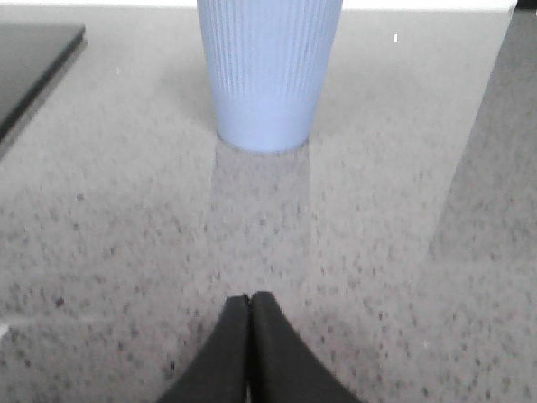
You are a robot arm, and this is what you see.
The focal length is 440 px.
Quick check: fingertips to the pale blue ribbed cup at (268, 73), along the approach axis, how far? 0.129 meters
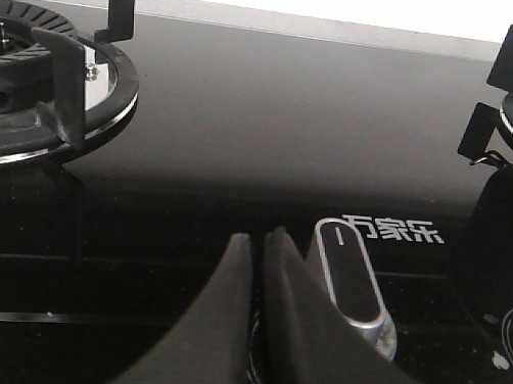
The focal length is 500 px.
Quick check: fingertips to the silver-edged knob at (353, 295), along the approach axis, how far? 0.024 meters
